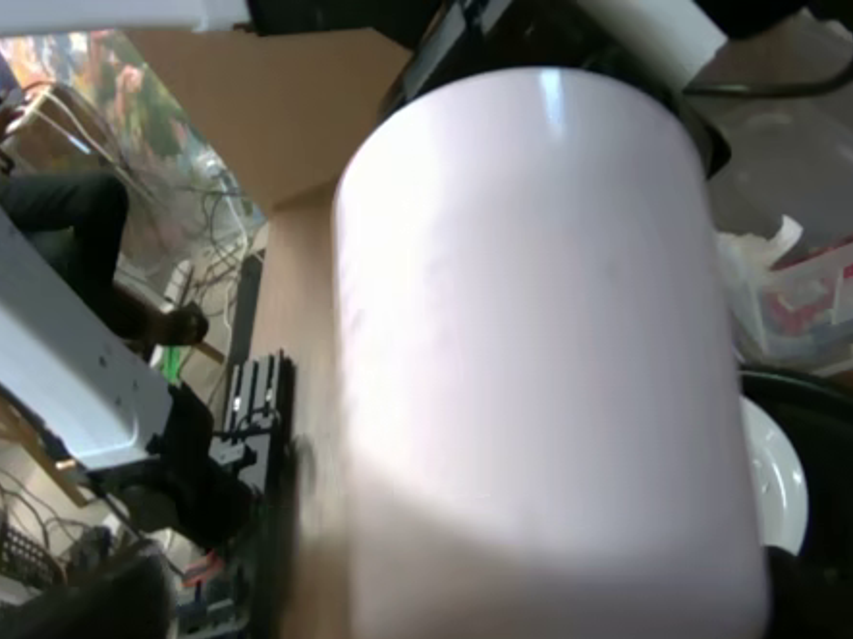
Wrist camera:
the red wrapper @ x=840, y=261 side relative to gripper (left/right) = right
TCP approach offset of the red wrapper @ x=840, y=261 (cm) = 29.8
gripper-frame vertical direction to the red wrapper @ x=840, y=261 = down
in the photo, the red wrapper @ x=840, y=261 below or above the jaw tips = above
